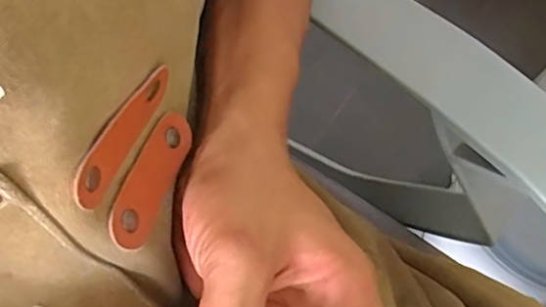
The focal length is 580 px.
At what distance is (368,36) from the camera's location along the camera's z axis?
1.199ft

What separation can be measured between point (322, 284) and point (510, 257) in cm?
56.1

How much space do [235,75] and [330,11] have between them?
0.426 feet

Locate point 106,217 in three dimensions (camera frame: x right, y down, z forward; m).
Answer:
(-0.061, 0.024, 0.211)

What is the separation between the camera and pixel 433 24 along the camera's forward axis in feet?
1.22

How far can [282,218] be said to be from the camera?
0.22m

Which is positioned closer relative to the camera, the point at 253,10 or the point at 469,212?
the point at 253,10

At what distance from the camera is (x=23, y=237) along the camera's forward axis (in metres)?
0.20

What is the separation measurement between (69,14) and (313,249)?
0.12 m

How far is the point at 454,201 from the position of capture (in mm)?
477

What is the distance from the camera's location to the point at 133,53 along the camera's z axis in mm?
203

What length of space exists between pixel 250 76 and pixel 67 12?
106mm

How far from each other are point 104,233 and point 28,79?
66 millimetres

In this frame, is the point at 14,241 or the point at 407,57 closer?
the point at 14,241

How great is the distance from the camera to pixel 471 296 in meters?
0.43

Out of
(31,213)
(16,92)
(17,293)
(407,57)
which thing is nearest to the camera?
(16,92)

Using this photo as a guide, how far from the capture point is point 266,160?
23.6 centimetres

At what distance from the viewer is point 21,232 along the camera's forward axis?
199 millimetres

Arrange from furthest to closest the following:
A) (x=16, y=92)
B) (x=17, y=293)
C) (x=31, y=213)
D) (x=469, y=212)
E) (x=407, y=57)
1. (x=469, y=212)
2. (x=407, y=57)
3. (x=17, y=293)
4. (x=31, y=213)
5. (x=16, y=92)

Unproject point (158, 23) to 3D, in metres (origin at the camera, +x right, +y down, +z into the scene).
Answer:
(-0.042, -0.048, 0.212)

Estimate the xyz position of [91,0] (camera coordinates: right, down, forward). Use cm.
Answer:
(-5.7, -4.9, 18.2)

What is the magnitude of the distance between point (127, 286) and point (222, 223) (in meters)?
0.06

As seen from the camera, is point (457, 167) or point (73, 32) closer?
point (73, 32)
